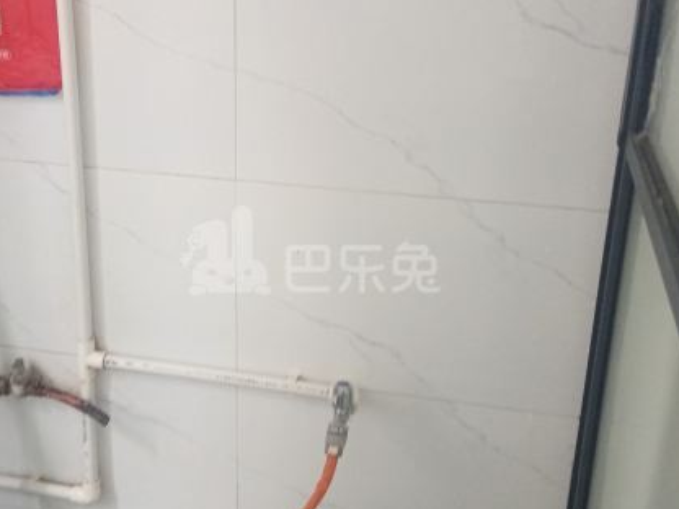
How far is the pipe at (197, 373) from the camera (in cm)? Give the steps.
Opposite edges: (86, 359), (336, 391)
Physical size ≈ 36.7 cm
Apparent size = √((336 − 86)² + (391 − 359)²) = 252 px
Focal length ≈ 980 px
Depth = focal length × physical size ÷ apparent size = 980 × 36.7 ÷ 252 = 142.7 cm
